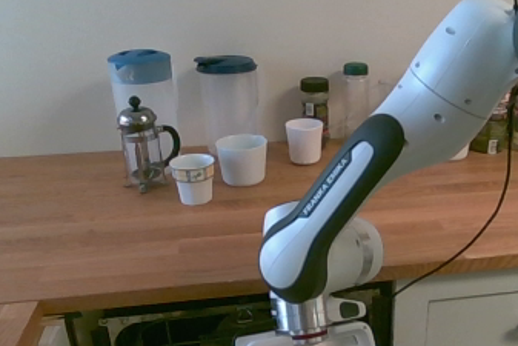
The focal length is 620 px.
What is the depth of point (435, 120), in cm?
67.5
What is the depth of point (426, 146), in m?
0.683
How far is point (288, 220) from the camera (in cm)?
73.3
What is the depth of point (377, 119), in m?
0.682
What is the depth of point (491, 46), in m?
0.644
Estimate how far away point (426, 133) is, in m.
0.677
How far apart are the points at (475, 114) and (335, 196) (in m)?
0.179
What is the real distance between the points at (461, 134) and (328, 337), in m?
0.356
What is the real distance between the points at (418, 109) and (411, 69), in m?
0.053
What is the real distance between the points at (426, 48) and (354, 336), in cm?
42.1
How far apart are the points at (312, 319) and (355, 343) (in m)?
0.089
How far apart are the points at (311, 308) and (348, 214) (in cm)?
19.9
